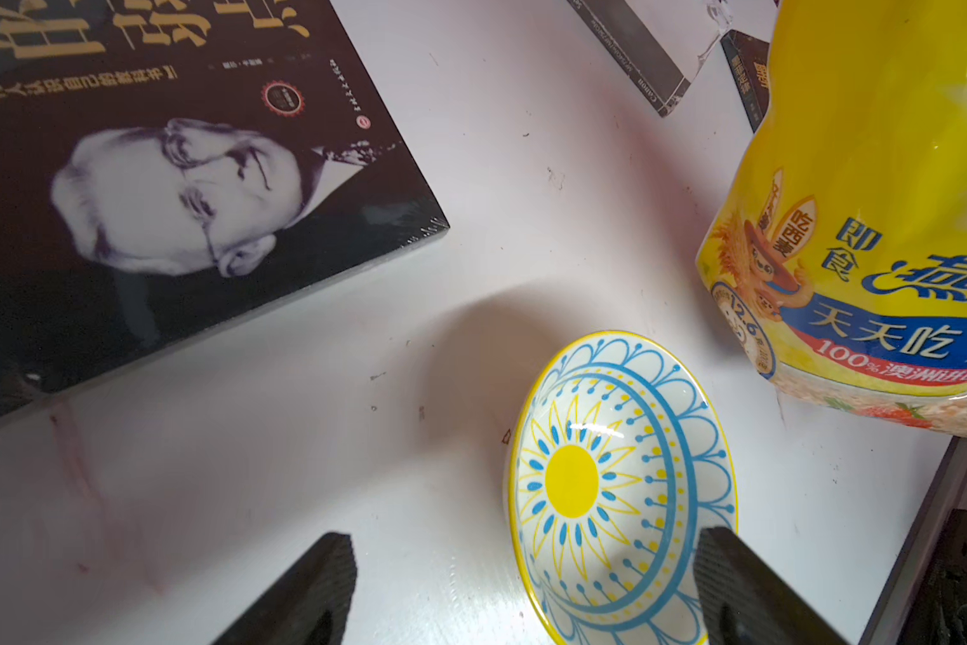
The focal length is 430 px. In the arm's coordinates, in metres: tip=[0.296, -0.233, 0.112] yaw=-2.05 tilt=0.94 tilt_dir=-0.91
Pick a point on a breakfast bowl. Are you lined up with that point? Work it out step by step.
Breakfast bowl: at (621, 470)
Spot straight below the gripper: (406, 515)
Offset right in the image ~ 0.108 m
Offset up in the image ~ 0.016 m
Image right, in the arm's axes = (cos(yaw), sin(yaw)) = (cos(-2.05), sin(-2.05)) = (-0.461, -0.887)
Image up, in the arm's axes = (-sin(yaw), cos(yaw)) = (0.887, -0.461)
Move = offset right * image right + offset up * image up = 0.108 * (-0.461, -0.887) + 0.016 * (0.887, -0.461) = (-0.036, -0.103) m
New position = tip + move = (0.296, -0.233) + (-0.036, -0.103) = (0.260, -0.336) m
Length of the move = sqrt((-0.036)**2 + (-0.103)**2) = 0.109 m
Lined up (within 0.02 m)? 0.109 >= 0.02, so no
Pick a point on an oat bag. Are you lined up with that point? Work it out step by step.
Oat bag: at (921, 250)
Spot straight below the gripper: (406, 515)
Offset right in the image ~ 0.152 m
Offset up in the image ~ 0.089 m
Image right, in the arm's axes = (cos(yaw), sin(yaw)) = (cos(-2.05), sin(-2.05)) = (-0.461, -0.887)
Image up, in the arm's axes = (-sin(yaw), cos(yaw)) = (0.887, -0.461)
Move = offset right * image right + offset up * image up = 0.152 * (-0.461, -0.887) + 0.089 * (0.887, -0.461) = (0.009, -0.176) m
New position = tip + move = (0.296, -0.233) + (0.009, -0.176) = (0.305, -0.409) m
Length of the move = sqrt(0.009**2 + (-0.176)**2) = 0.176 m
Lined up (within 0.02 m)? 0.176 >= 0.02, so no
